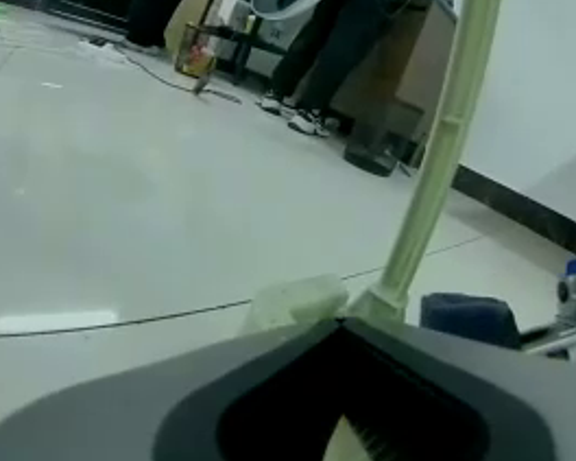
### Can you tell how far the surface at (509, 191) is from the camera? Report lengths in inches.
49.9 in

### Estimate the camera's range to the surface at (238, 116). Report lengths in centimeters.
108.8 cm

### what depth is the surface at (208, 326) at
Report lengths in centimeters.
26.5 cm

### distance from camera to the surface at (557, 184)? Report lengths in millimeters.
1110 mm

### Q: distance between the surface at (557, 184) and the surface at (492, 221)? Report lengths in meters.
0.436 m

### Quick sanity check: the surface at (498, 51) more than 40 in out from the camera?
yes

